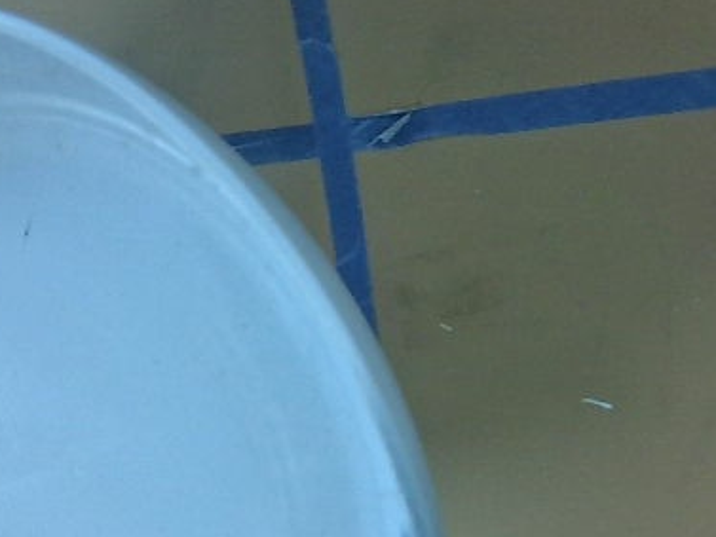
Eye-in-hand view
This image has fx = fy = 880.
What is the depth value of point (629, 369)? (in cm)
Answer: 24.5 centimetres
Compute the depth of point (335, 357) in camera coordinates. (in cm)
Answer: 13.9 centimetres
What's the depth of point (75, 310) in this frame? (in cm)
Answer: 17.4 centimetres
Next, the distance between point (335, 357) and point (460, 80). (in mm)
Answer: 122 millimetres
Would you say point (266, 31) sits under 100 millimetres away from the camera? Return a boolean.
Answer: false
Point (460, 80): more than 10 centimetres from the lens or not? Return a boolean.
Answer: true
